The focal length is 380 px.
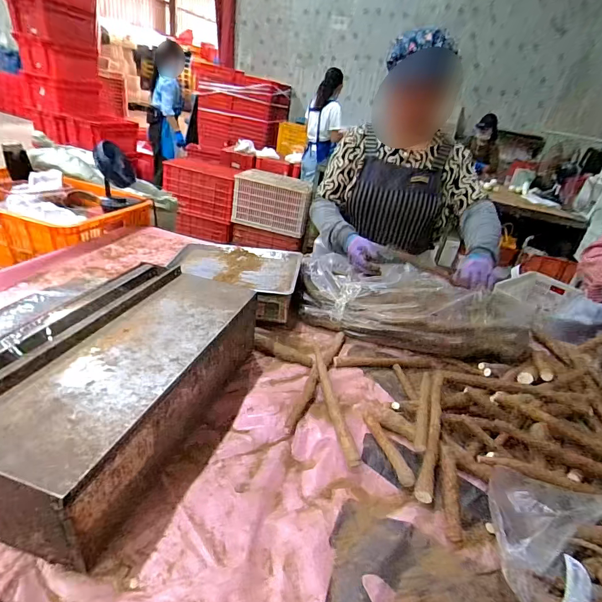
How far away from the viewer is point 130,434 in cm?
45.1

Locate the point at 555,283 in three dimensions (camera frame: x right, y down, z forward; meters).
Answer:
(1.242, -0.081, 1.838)

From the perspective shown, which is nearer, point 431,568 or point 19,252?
point 431,568

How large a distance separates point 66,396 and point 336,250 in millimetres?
801

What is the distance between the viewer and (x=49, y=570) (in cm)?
43.5

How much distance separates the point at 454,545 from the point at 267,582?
0.271 meters

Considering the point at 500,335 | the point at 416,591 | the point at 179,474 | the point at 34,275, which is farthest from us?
the point at 34,275

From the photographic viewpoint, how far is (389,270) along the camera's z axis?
3.699 feet

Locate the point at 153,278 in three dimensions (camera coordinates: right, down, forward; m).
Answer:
(-0.295, -0.042, 0.764)

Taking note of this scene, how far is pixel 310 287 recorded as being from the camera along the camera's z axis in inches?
39.61

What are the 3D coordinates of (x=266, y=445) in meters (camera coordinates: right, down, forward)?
(-0.058, 0.248, 0.631)

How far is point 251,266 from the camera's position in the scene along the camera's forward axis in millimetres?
998

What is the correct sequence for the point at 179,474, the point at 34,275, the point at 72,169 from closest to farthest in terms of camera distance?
the point at 179,474 < the point at 34,275 < the point at 72,169

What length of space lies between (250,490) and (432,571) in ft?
0.900

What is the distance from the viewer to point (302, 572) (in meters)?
0.467

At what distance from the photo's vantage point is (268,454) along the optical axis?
61.7 centimetres

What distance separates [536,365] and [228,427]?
65.2 cm

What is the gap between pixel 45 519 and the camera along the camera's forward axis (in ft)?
1.263

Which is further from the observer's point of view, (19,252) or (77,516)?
(19,252)

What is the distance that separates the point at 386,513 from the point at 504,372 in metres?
0.411

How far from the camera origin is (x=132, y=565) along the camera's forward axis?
453 mm

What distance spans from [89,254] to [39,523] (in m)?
0.897

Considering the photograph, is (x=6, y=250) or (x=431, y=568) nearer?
(x=431, y=568)
